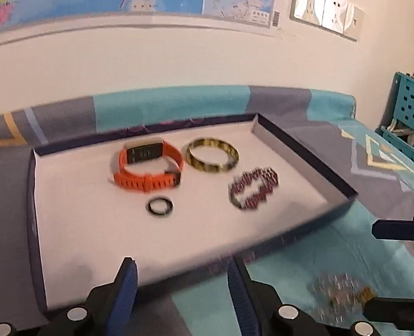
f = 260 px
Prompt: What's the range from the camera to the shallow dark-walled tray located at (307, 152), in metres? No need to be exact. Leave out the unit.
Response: 0.31

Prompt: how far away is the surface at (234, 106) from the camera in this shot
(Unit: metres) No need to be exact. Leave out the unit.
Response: 0.43

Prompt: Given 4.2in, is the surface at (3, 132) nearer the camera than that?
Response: no

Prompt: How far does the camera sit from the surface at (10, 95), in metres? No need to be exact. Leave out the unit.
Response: 0.26

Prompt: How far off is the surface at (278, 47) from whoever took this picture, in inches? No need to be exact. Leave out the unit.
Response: 17

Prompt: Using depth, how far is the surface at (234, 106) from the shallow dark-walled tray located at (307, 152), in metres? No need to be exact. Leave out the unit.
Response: 0.17

